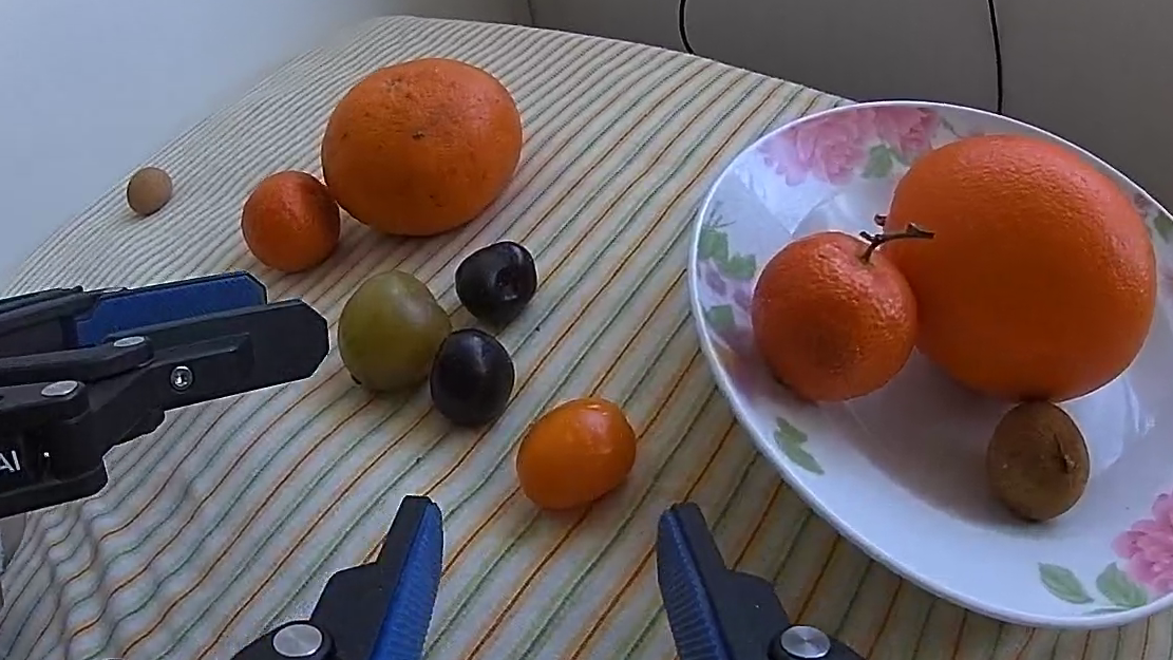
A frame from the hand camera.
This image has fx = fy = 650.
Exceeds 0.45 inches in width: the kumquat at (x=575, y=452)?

Yes

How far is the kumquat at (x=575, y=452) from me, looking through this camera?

It's about 5.5 inches away.

